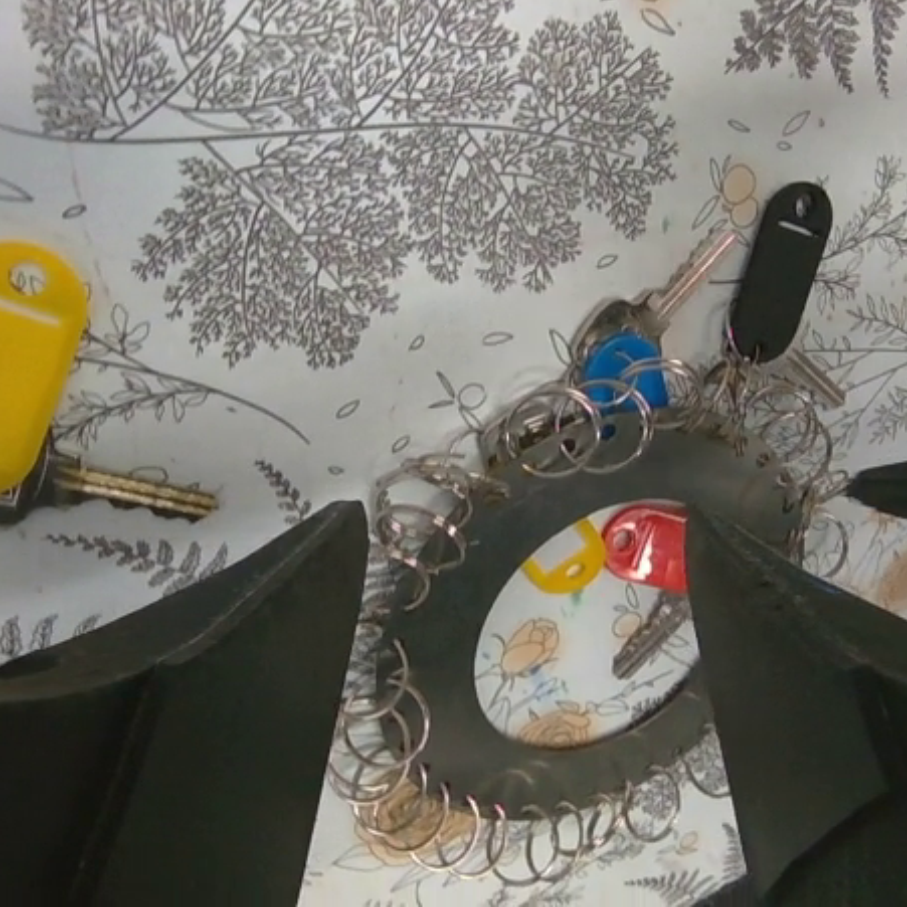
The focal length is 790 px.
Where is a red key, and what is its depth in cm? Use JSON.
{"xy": [646, 533], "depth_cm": 22.3}
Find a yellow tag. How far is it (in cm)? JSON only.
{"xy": [3, 344], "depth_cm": 14.1}
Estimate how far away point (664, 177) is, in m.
0.19
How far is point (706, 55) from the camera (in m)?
0.18
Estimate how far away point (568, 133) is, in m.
0.17
